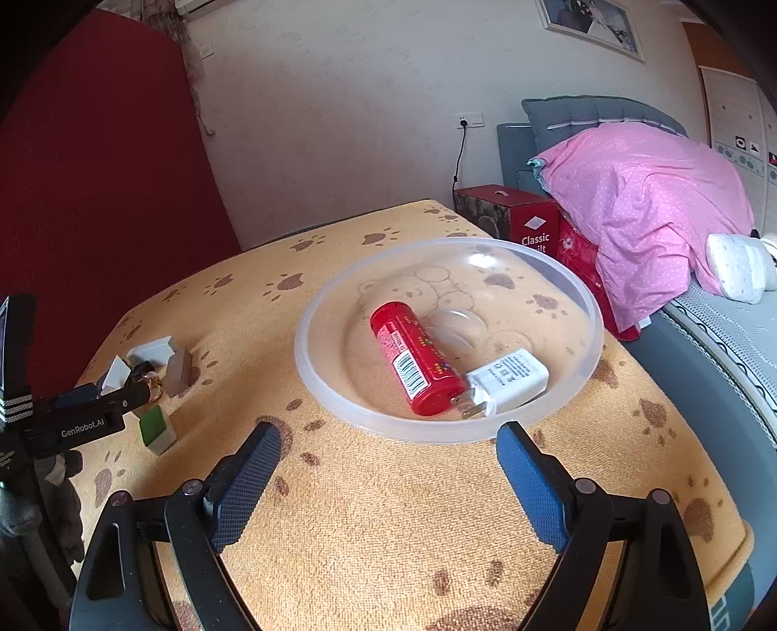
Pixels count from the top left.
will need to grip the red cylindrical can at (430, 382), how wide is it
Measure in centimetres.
3.0 centimetres
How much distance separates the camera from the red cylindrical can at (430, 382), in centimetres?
16.4 centimetres
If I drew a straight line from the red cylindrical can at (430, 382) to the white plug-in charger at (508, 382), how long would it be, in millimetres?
45 millimetres
